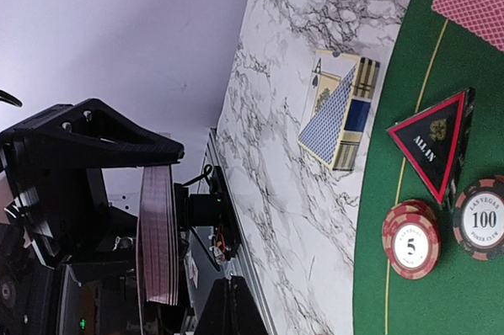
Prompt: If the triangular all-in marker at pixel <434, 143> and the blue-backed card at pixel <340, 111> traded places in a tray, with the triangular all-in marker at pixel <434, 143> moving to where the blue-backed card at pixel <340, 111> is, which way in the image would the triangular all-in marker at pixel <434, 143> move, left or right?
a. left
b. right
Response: a

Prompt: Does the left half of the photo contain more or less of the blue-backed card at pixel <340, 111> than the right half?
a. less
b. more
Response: a

